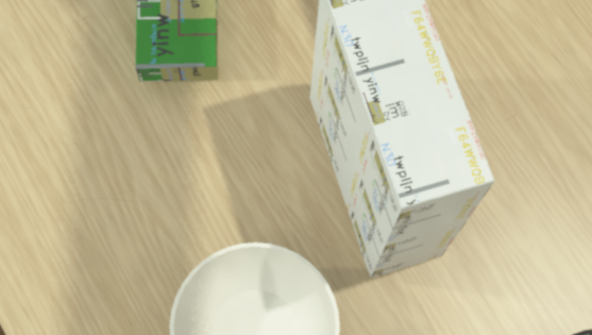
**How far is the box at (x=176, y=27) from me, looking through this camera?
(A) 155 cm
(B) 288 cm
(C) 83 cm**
(C) 83 cm

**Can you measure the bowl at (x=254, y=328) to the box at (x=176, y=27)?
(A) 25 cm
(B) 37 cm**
(A) 25 cm

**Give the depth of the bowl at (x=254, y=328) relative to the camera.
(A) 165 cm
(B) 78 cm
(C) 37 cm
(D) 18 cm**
(B) 78 cm

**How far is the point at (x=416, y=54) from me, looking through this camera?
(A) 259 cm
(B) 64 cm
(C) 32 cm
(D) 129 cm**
(B) 64 cm

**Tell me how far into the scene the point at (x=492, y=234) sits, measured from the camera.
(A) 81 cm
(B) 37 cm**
(A) 81 cm

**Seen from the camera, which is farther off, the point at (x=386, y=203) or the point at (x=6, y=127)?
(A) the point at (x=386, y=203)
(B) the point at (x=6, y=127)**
(B) the point at (x=6, y=127)

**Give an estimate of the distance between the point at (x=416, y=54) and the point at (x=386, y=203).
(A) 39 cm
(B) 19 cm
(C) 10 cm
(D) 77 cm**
(C) 10 cm

